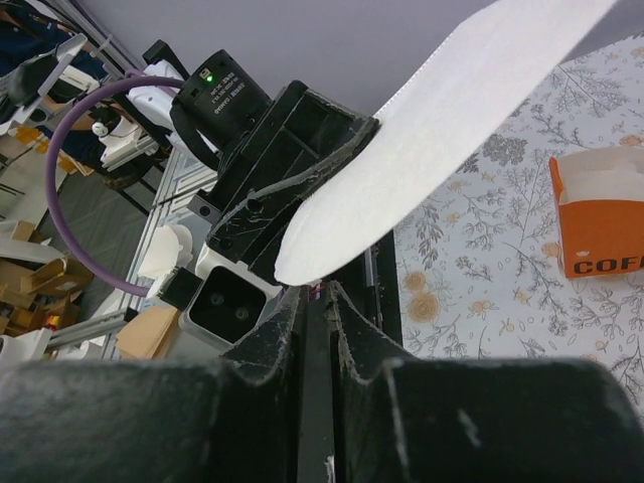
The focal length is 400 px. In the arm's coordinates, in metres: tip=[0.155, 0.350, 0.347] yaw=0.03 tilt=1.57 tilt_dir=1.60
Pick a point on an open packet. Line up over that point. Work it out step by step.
Open packet: pixel (604, 216)
Where the gripper would land: (476, 452)
Gap right in the image ≈ 0.165 m
Gap up in the image ≈ 0.145 m
Image right, in the arm's axes = (cos(yaw), sin(yaw)) = (cos(0.03), sin(0.03)) = (1.000, 0.030)
Image up, in the arm's axes = (-sin(yaw), cos(yaw)) = (-0.030, 1.000)
Move = gap right * image right + gap up * image up = 0.165 * (1.000, 0.030) + 0.145 * (-0.030, 1.000) = (0.161, 0.150) m
New position = tip + move = (0.155, 0.350) + (0.161, 0.150) = (0.316, 0.500) m
Length of the move = sqrt(0.161^2 + 0.150^2) = 0.220 m
Lined up to begin with (within 0.02 m)? 0.220 >= 0.02, so no
